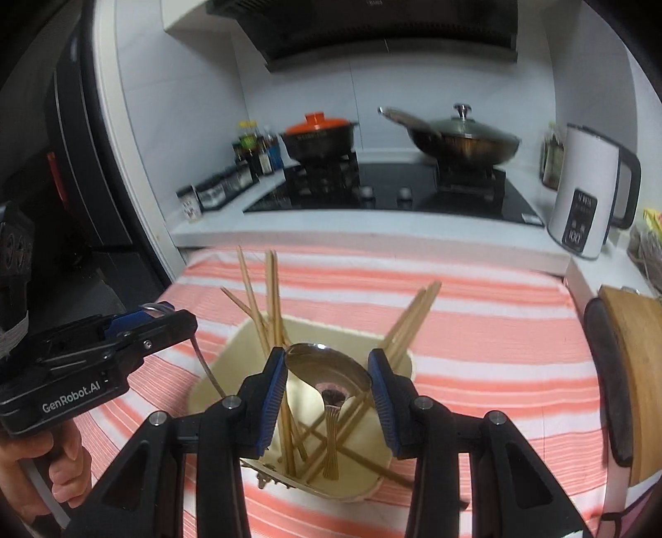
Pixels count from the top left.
**Question:** In three-dimensional space, how far apart are the spot at x=427, y=180 and the spot at x=160, y=361?
**Answer:** 76.4 centimeters

**Question:** What depth would a depth sensor at the camera report for the spot at x=427, y=180?
**Answer:** 62.9 centimeters

**Question:** Please compute the straight-line distance between the spot at x=184, y=316 and the spot at x=231, y=147.
**Answer:** 95.2 centimeters

**Question:** Distance of the spot at x=250, y=195 from the lens?
**Answer:** 77.3 centimeters

**Question:** Depth-wise, the spot at x=231, y=147 or the spot at x=160, y=361: which comes first?
**Answer:** the spot at x=160, y=361

